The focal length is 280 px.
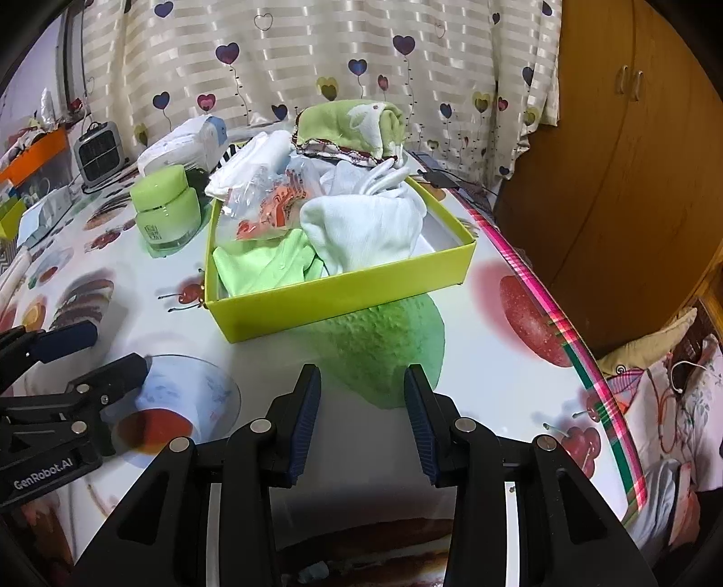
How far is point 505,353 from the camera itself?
0.137 m

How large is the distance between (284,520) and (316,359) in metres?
0.080

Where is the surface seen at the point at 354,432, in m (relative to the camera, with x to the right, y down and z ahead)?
(-0.002, 0.056, 0.111)

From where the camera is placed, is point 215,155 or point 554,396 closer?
point 554,396

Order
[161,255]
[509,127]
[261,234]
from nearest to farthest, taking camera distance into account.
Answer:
[261,234] → [161,255] → [509,127]

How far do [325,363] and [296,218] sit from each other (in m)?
0.083

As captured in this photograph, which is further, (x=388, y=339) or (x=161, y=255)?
(x=161, y=255)

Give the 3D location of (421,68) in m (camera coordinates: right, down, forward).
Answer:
(0.170, -0.641, 0.547)

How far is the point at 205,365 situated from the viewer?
129 millimetres

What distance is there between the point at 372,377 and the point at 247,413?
0.203 ft

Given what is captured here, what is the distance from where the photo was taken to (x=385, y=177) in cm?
14.4

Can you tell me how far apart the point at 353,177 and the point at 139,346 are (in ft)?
0.582

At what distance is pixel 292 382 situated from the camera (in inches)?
5.00

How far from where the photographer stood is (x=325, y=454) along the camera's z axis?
10.4 cm

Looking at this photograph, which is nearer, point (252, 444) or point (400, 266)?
point (252, 444)

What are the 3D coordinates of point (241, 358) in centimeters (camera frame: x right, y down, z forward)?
(-6.1, 2.9, 13.4)

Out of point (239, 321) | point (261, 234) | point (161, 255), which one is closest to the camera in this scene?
point (239, 321)

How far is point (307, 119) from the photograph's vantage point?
205 mm

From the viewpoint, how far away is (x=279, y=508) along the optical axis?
0.086 m

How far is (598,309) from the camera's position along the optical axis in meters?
0.607

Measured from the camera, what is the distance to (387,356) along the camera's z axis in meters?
0.138

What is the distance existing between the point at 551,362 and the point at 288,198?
0.183m

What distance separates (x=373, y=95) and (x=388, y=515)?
2.595 feet
